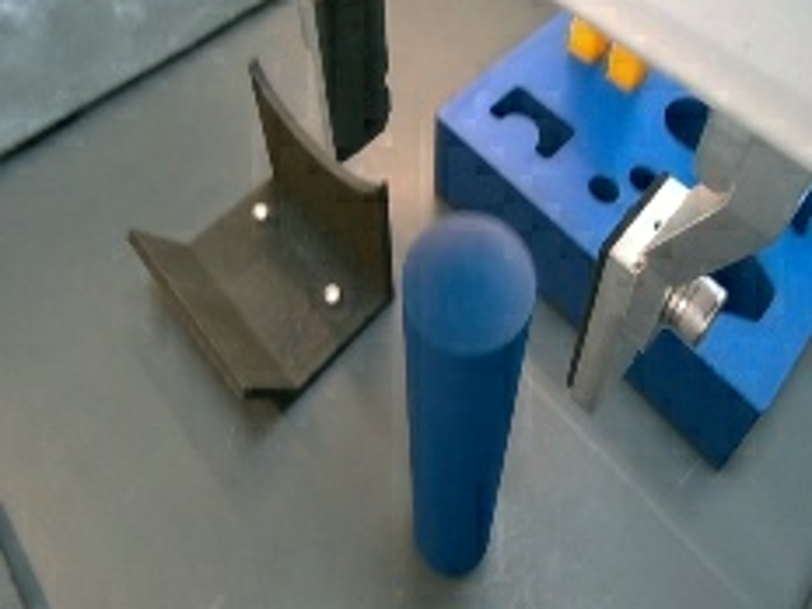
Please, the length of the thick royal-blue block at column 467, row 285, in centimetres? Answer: 14.5 centimetres
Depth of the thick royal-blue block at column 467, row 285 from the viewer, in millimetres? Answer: 163 millimetres
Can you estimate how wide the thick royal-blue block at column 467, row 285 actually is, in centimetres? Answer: 3.5 centimetres
